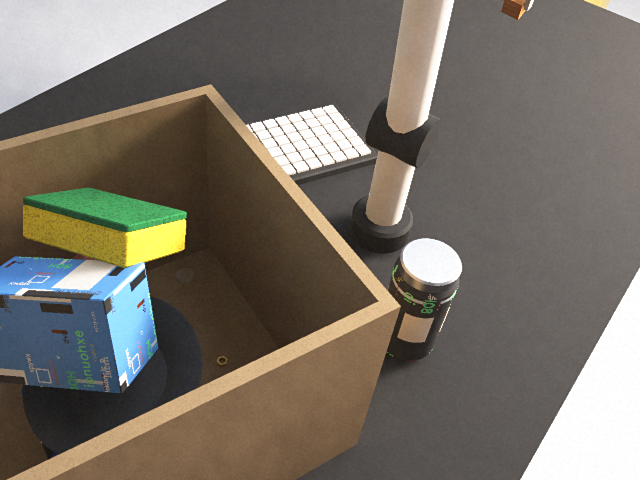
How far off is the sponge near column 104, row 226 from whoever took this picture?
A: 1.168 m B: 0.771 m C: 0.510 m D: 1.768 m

C

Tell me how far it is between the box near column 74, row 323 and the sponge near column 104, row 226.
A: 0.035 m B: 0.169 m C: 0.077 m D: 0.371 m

C

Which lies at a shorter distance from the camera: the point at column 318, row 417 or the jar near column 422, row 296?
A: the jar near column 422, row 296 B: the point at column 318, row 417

B

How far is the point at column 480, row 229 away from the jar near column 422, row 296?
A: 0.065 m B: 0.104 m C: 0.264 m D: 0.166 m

C

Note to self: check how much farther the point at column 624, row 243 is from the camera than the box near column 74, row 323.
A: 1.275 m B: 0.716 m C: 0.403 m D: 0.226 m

C

